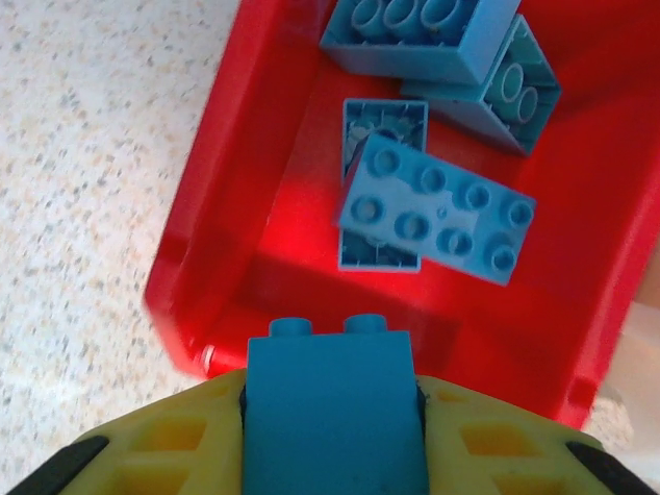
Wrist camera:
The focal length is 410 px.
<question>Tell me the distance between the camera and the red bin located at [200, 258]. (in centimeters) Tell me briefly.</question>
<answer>The red bin located at [200, 258] sits about 11.3cm away.</answer>
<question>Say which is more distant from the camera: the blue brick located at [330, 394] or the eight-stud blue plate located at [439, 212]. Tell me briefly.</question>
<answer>Probably the eight-stud blue plate.</answer>
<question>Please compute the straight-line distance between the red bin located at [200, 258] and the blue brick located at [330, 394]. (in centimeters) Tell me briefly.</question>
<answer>I get 5.8cm.</answer>
